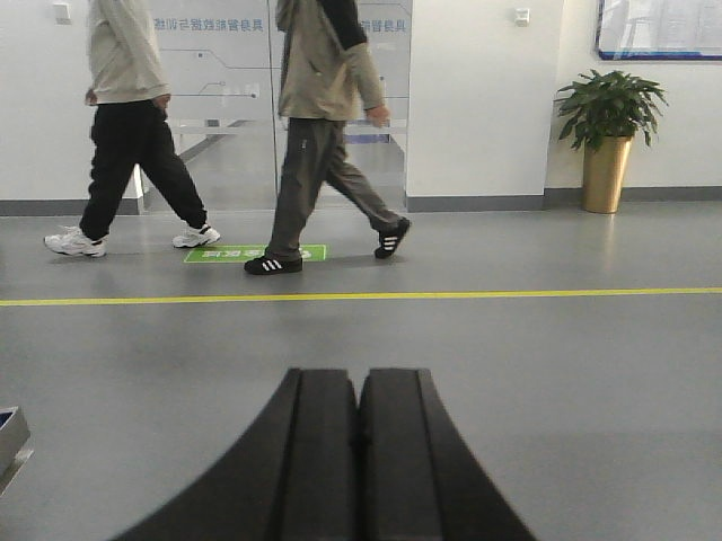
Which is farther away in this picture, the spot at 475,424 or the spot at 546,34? the spot at 546,34
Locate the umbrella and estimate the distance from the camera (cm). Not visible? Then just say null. null
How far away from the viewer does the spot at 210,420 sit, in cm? approx. 161 centimetres
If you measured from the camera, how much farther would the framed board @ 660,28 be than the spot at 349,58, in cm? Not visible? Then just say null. approx. 153 centimetres
